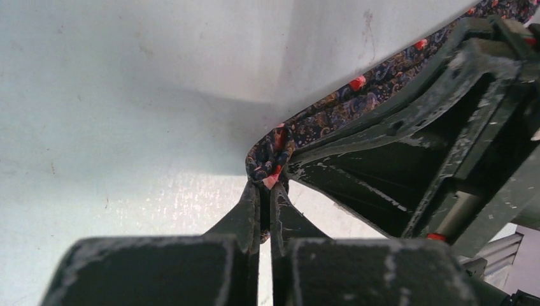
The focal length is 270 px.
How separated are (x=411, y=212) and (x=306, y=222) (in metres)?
0.08

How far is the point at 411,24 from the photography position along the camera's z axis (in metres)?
0.25

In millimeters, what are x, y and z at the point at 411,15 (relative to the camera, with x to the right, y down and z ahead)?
(126, -124, 244)

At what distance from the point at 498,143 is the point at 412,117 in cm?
3.0

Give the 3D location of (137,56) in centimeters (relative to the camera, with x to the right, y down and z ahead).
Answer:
(-6.9, -5.0, 14.0)

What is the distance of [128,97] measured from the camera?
0.466 ft

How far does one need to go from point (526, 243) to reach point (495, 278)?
117mm

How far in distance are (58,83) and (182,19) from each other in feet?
0.22

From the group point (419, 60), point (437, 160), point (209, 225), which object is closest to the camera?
point (437, 160)

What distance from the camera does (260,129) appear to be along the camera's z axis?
0.621 ft

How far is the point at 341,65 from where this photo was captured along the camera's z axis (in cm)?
21.5

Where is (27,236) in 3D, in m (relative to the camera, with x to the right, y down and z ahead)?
(-0.120, 0.041, 0.133)

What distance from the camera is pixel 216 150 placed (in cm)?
17.6

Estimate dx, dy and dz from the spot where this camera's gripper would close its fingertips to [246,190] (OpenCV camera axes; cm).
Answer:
(-0.9, -0.1, -2.8)

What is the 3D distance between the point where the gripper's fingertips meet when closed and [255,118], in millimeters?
55

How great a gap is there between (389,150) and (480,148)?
0.122ft

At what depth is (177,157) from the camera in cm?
16.3

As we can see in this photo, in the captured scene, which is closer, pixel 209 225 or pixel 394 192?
pixel 394 192

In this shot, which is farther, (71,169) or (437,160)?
(71,169)

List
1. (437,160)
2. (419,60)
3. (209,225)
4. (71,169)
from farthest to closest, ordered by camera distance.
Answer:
1. (419,60)
2. (209,225)
3. (71,169)
4. (437,160)

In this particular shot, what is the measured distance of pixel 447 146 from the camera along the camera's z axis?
107 millimetres

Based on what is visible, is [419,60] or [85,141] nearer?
[85,141]

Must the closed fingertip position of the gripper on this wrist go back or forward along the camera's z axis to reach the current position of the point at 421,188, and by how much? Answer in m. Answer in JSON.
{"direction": "back", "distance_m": 0.018}

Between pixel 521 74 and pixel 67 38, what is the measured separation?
175 millimetres

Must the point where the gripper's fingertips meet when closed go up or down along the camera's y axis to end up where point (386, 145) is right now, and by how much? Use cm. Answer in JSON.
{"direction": "up", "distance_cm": 2.1}

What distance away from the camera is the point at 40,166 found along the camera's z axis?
0.13 m

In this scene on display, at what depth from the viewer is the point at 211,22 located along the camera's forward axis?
0.507 ft
